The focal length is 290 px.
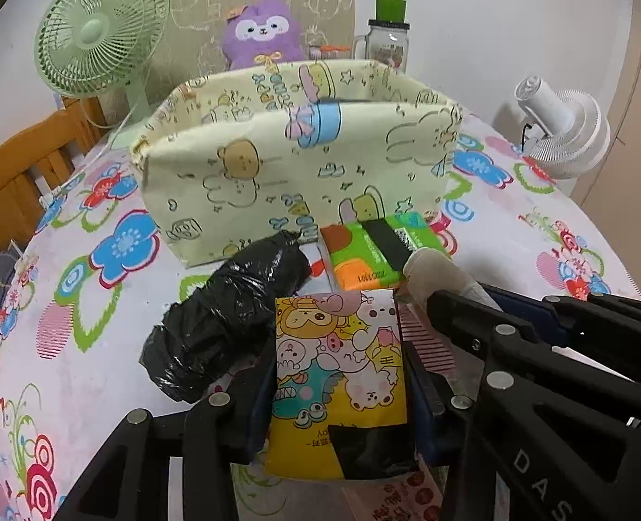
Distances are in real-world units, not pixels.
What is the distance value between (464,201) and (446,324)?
16.9 cm

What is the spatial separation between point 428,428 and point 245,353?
0.353ft

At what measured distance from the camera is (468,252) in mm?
195

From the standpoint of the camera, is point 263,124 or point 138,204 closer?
point 263,124

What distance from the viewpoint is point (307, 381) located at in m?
0.09

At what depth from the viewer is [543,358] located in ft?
0.18

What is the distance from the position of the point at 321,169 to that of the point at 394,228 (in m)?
0.06

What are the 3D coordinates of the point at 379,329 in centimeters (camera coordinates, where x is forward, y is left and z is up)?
(10.1, -2.2, -2.5)

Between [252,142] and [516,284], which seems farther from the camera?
[516,284]

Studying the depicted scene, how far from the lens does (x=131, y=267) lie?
0.646 ft

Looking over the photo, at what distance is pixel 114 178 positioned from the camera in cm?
29.8

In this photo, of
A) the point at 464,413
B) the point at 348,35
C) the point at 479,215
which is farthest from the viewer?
the point at 348,35

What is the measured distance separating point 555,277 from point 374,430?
0.21m

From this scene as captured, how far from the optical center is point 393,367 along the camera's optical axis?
0.298 ft

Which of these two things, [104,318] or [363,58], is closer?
[104,318]

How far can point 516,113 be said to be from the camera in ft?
2.09

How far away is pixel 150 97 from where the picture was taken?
1.503 ft

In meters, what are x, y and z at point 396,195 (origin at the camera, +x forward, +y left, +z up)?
(0.182, -0.050, 0.043)

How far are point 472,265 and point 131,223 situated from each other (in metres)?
0.30

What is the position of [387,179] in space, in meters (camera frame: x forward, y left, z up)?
(0.169, -0.041, 0.051)

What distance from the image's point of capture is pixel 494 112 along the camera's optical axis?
2.076 ft

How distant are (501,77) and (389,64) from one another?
43.4 cm

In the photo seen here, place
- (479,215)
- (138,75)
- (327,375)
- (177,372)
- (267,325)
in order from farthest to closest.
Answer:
(138,75), (479,215), (267,325), (177,372), (327,375)
